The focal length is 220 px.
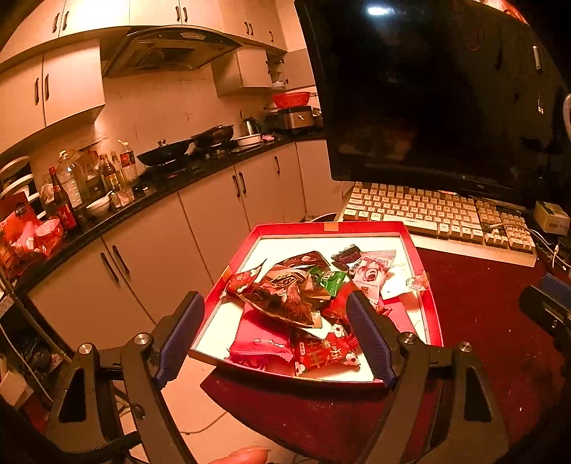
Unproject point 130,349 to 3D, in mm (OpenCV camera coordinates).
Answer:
(-55, 43, 61)

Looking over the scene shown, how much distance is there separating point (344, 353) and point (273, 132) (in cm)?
187.3

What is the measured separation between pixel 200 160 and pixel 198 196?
34.0cm

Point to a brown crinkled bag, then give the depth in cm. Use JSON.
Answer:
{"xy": [285, 296], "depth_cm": 19.2}

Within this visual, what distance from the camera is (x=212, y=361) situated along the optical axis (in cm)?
19.2

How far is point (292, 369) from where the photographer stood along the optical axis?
0.174 meters

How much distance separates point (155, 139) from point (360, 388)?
1.547 meters

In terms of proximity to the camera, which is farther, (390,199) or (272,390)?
(390,199)

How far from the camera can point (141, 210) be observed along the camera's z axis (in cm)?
73.3

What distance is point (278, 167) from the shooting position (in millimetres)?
1489

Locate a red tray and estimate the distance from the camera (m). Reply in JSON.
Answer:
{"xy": [415, 256], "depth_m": 0.256}

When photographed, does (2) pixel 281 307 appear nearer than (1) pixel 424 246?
Yes

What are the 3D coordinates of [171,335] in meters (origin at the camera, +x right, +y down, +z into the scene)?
(-0.042, 0.040, 0.075)

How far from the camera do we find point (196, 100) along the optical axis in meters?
1.382

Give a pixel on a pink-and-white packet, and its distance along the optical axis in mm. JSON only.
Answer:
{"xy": [371, 275], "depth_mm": 229}

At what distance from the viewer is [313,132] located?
5.336ft

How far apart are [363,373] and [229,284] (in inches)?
7.59

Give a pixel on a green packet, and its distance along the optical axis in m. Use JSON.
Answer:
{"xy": [329, 278], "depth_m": 0.255}

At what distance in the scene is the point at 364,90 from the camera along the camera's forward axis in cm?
33.6

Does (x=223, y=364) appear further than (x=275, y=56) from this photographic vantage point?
No

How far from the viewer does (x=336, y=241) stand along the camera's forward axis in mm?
353
